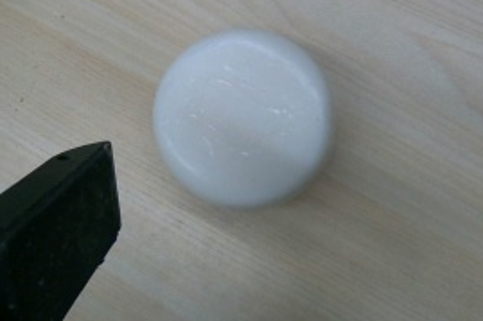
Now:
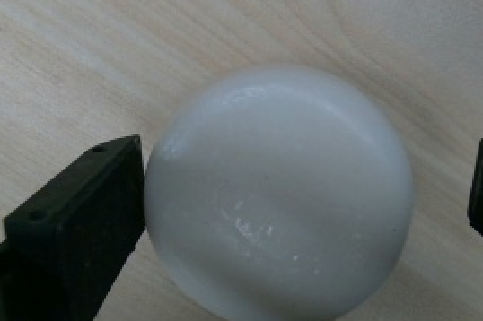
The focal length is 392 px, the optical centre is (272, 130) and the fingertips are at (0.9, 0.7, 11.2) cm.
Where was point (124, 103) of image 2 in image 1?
[145, 86]
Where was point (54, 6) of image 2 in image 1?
[102, 29]
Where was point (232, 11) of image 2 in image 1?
[217, 20]
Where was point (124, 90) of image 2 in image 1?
[145, 78]
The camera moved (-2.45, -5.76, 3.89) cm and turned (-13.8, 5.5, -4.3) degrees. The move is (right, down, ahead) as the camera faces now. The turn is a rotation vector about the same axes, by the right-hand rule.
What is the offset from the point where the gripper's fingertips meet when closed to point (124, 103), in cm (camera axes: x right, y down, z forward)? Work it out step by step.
Match in image 1: (145, 86)
Lens distortion: small
Without the rotation = (145, 86) rotated by (13.8, -5.5, 4.3) degrees = (100, -30)
Shift in y = -30 - 103 = -133 px
Pixels from centre = -30 - 130 = -160 px
Depth = (focal length * move down - pixels from centre * move ahead) / shift = (392 * (-5.76) - (-160) * 3.89) / (-133) = (-2257.92 - (-622.4)) / (-133) = -1635.52 / (-133) = 12.3 cm
Right of the camera = (x - centre x) * depth / focal length = (124 - 272) * 12.3 / 392 = -4.6 cm
Down from the camera = (y - centre y) * depth / focal length = (103 - 130) * 12.3 / 392 = -0.8 cm
Offset = (right, down, depth) - fingertips = (-4.6, -0.8, 12.3) - (0.9, 0.7, 11.2) = (-5.5, -1.5, 1.1) cm
Between the fingers? no
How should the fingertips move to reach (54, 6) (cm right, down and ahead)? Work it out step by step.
Match in image 1: (102, 29)
Lens distortion: small
Without the rotation = (102, 29) rotated by (13.8, -5.5, 4.3) degrees = (47, -106)
Shift in y = -106 - 6 = -112 px
Pixels from centre = -106 - 130 = -236 px
Depth = (focal length * move down - pixels from centre * move ahead) / shift = (392 * (-5.76) - (-236) * 3.89) / (-112) = (-2257.92 - (-918.04)) / (-112) = -1339.88 / (-112) = 12.0 cm
Right of the camera = (x - centre x) * depth / focal length = (54 - 272) * 12.0 / 392 = -6.7 cm
Down from the camera = (y - centre y) * depth / focal length = (6 - 130) * 12.0 / 392 = -3.8 cm
Offset = (right, down, depth) - fingertips = (-6.7, -3.8, 12.0) - (0.9, 0.7, 11.2) = (-7.6, -4.5, 0.8) cm
Between the fingers? no
